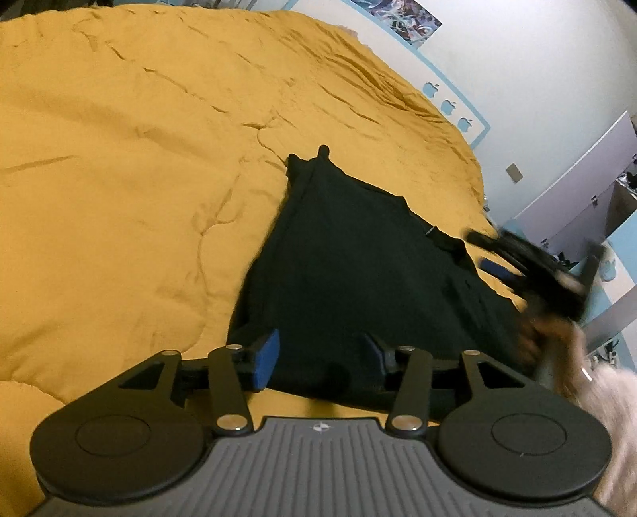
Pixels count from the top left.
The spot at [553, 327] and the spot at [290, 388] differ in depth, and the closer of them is the spot at [290, 388].
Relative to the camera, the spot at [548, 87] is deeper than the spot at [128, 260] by 129 cm.
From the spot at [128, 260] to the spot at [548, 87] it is 257 cm.
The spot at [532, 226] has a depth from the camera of 178 cm.
